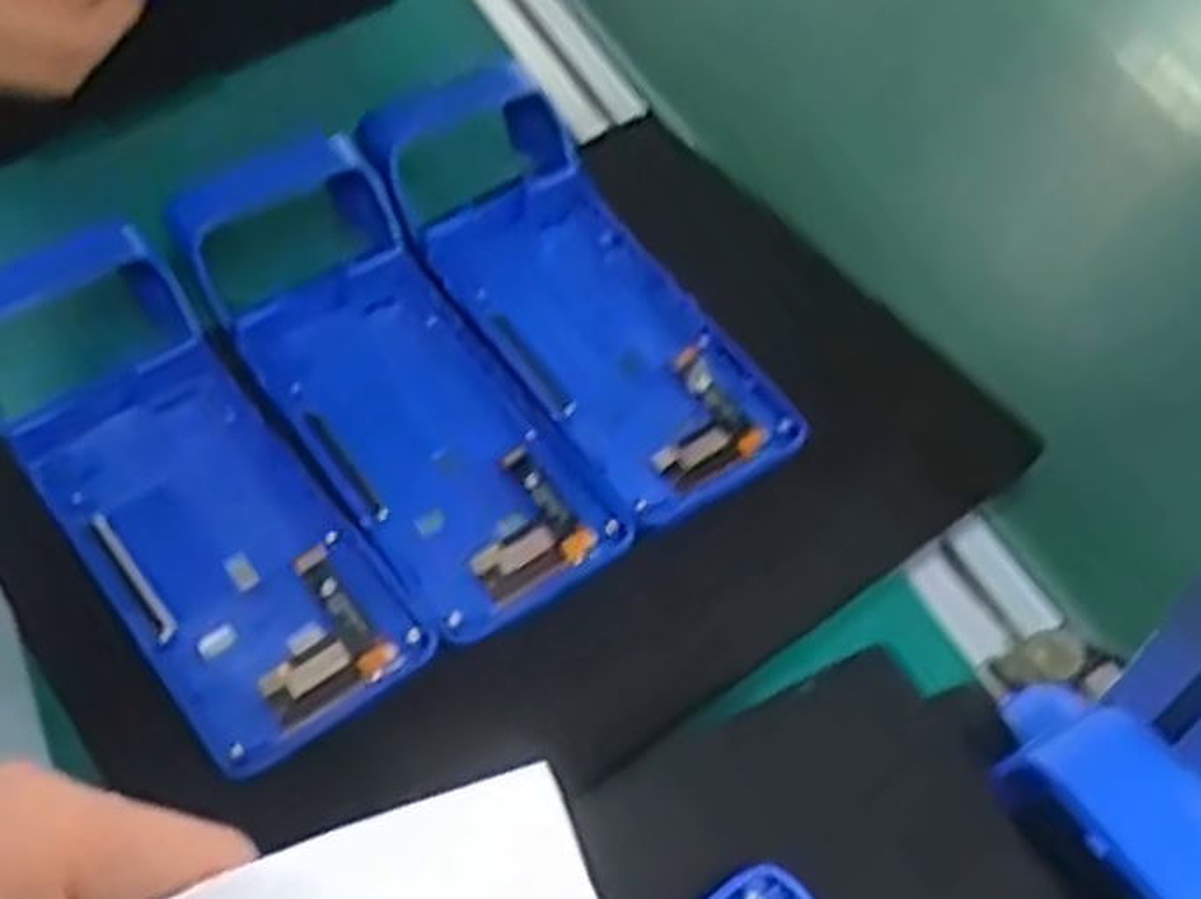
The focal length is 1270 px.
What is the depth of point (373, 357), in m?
0.456
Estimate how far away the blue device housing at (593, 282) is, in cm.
50.9
